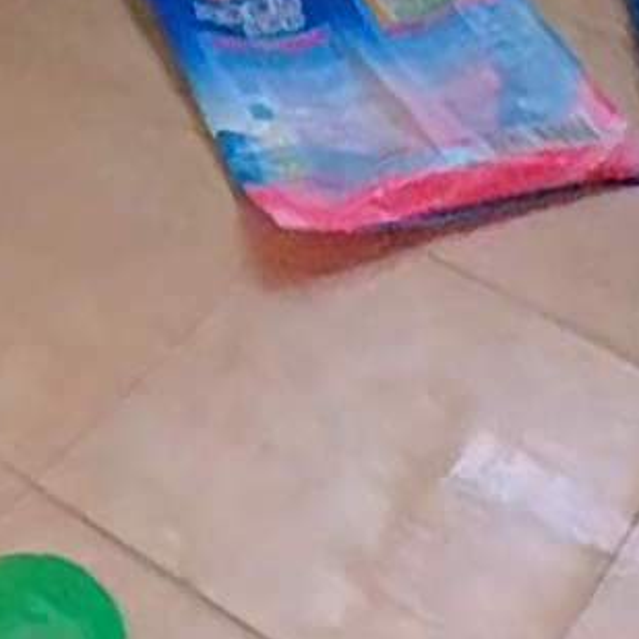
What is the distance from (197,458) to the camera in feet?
2.458

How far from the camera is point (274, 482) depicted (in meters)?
0.745

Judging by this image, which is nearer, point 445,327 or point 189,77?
point 445,327

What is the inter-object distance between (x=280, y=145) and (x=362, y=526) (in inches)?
12.32

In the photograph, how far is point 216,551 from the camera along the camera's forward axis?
28.39 inches

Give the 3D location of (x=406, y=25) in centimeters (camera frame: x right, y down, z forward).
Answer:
(6.9, -23.4, 105.5)

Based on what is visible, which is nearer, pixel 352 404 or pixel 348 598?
pixel 348 598

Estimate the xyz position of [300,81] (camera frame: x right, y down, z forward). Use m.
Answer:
(-0.014, -0.180, 0.994)

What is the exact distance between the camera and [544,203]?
0.915 m

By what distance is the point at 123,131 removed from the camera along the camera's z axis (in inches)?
38.11

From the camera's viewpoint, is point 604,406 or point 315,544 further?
point 604,406

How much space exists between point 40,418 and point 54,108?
319 millimetres

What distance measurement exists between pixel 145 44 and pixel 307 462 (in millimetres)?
411

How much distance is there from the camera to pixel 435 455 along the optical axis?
768mm

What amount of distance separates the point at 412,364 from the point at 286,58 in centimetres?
32.0

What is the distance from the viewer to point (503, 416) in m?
0.800

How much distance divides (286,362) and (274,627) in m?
0.174

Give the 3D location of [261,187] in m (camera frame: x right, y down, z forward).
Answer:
(-0.040, -0.090, 0.886)

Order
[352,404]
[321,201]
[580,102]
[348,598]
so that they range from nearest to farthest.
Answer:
[348,598]
[352,404]
[321,201]
[580,102]

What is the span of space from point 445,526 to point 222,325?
0.190m

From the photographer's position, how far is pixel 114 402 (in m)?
0.768

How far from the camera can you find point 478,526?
73.6 cm

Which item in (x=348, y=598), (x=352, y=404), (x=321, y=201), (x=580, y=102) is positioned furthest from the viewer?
(x=580, y=102)
